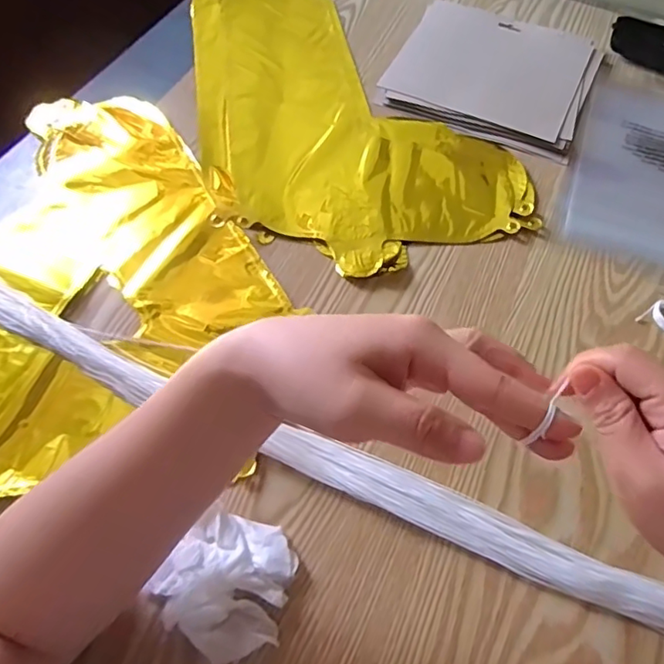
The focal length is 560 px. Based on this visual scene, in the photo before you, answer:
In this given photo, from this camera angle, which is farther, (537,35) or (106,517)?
(537,35)

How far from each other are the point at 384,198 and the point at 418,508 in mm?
264

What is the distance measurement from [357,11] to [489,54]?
16.9 cm

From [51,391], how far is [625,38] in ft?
2.141

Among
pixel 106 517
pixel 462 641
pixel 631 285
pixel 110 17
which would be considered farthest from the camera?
pixel 110 17

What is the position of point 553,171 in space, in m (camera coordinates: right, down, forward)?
(0.214, -0.156, 0.500)

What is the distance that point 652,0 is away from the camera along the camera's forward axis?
0.585 meters

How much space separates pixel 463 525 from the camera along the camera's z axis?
37.3cm

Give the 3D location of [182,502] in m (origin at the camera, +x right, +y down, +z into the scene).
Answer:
(-0.071, 0.082, 0.314)

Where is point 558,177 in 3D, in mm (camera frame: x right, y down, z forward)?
(218, -148, 497)

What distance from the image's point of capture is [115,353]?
45.5 cm

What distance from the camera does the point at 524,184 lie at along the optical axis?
0.492m

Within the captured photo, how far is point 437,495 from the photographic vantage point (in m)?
0.384

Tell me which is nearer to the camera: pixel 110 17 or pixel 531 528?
pixel 531 528

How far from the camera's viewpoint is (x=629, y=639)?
1.131ft

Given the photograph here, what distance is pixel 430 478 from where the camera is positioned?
1.302 ft

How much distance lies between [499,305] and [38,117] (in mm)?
497

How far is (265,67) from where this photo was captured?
1.942 feet

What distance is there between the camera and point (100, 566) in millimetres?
313

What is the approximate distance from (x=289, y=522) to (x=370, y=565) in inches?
2.33

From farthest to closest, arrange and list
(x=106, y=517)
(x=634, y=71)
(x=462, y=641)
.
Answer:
(x=634, y=71) > (x=462, y=641) > (x=106, y=517)

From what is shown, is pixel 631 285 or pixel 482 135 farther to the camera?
pixel 482 135

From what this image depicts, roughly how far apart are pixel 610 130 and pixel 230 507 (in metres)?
0.482
